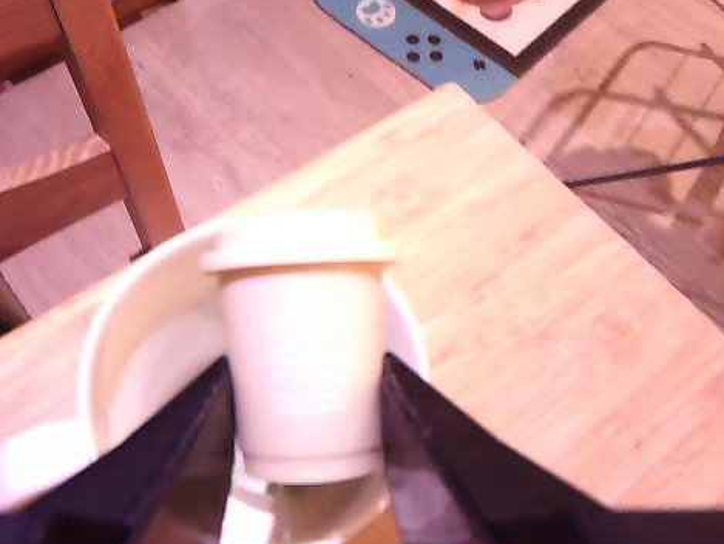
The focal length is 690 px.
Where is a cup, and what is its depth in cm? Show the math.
Position in the image: (297, 271)
Endpoints: (292, 212), (319, 483)
Apparent span = sqrt((319 - 292)**2 + (483 - 212)**2) = 272 px
Real span ~ 4.3 cm
Distance = focal length * real span / apparent span = 690 * 4.3 / 272 = 10.9 cm
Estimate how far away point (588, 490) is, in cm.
22.6
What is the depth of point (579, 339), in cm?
25.2
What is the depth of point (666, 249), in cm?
110.6
